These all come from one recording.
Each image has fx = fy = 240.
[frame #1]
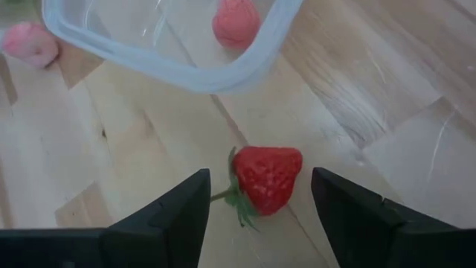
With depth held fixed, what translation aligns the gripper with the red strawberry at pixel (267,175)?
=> Right: 0.1 in, then up: 0.2 in
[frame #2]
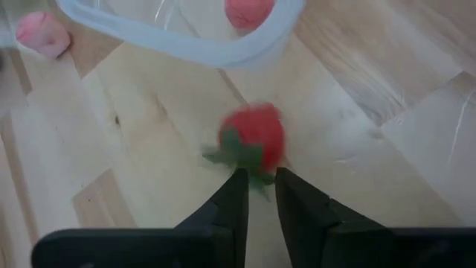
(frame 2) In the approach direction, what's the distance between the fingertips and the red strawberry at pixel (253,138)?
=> 0.6 in
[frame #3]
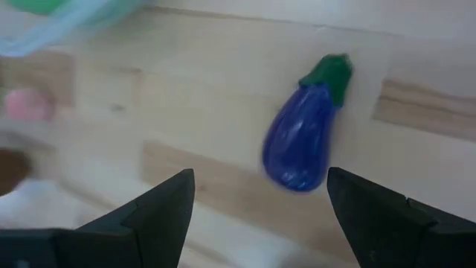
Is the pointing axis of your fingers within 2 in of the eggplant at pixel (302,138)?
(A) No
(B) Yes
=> (B)
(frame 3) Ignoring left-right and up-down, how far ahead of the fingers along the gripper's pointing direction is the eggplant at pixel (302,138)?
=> 0.6 in
